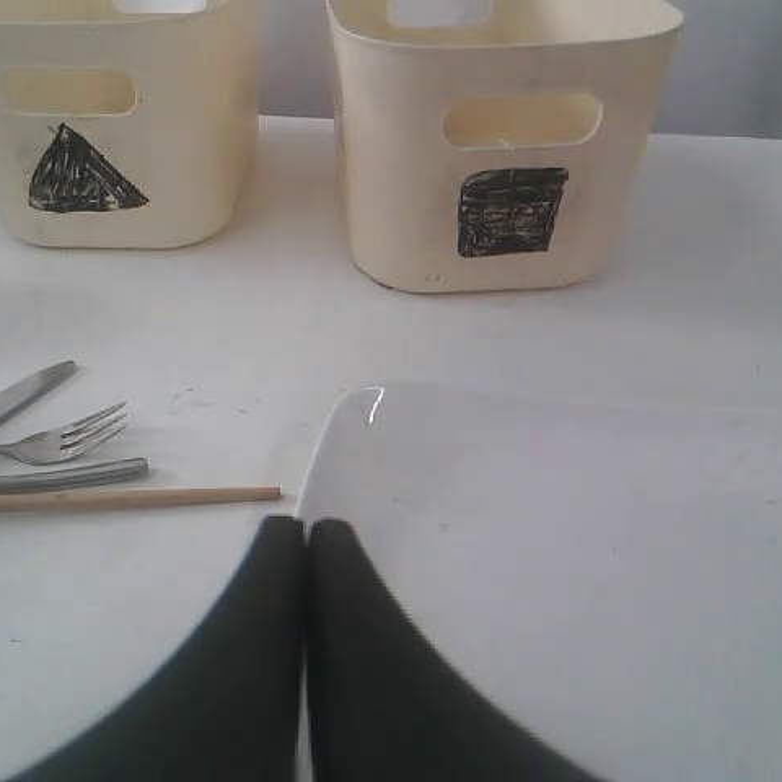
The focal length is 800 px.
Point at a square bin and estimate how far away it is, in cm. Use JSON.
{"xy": [504, 147], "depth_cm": 41.4}
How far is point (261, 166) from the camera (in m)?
0.670
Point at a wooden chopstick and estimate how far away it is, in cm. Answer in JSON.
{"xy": [33, 500], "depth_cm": 36.1}
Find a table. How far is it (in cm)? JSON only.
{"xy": [196, 326], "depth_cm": 47.9}
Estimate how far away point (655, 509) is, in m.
0.345
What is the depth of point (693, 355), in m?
0.431
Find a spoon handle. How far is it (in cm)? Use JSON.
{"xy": [0, 479], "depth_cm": 37.3}
